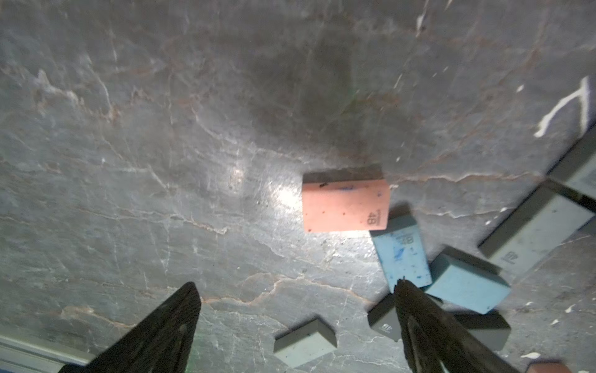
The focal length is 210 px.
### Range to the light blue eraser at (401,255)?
0.116 metres

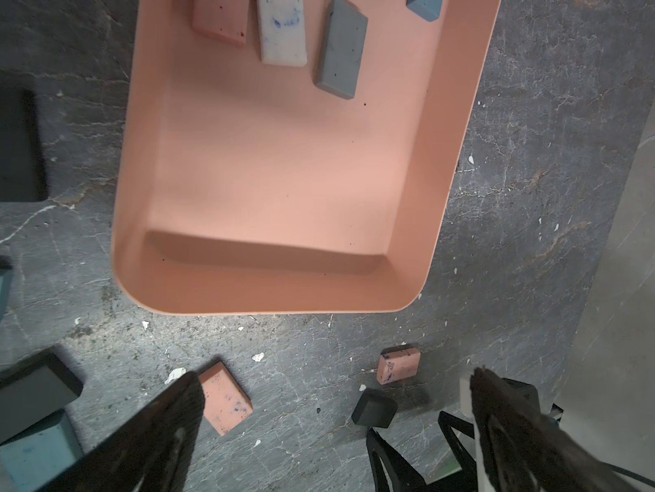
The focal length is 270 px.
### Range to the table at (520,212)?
0.305 metres

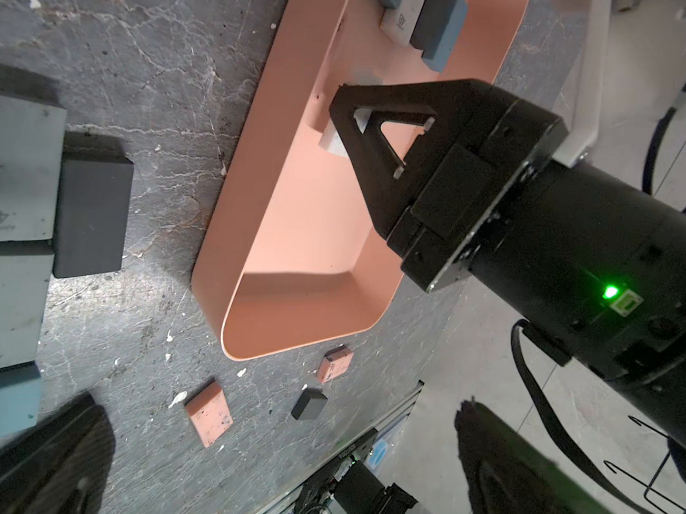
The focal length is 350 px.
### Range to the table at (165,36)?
0.119 metres

